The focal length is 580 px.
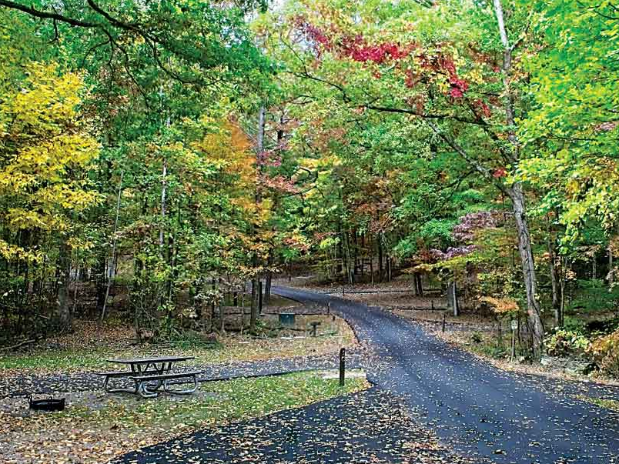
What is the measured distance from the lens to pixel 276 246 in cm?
2387

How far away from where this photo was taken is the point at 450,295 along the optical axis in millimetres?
27655

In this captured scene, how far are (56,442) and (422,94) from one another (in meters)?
12.7

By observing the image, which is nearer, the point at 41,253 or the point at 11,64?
the point at 11,64

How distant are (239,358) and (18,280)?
22.6 feet

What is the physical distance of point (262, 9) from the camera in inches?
337

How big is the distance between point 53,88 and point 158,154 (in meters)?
4.09

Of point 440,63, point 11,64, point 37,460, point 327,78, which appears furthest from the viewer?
point 327,78

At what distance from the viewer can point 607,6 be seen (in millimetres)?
7850

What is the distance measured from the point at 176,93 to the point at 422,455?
6293mm

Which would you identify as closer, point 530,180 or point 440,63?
point 530,180

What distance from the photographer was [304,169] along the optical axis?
25929 mm

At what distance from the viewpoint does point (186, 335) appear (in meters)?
20.4

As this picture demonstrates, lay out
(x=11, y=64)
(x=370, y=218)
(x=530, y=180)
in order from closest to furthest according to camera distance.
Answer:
(x=11, y=64)
(x=530, y=180)
(x=370, y=218)

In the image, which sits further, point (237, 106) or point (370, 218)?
point (370, 218)

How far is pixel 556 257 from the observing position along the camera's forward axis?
17.7 m

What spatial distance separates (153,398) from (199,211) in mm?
10509

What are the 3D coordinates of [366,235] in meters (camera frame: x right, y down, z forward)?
(3.96, 0.26, 39.94)

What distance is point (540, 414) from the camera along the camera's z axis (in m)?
9.80

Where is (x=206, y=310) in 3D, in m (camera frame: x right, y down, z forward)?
(-4.49, 3.44, 25.60)

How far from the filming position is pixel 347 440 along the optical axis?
818 cm

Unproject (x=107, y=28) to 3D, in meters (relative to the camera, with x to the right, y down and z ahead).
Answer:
(-2.89, -2.91, 8.41)

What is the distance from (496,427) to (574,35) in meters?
6.38
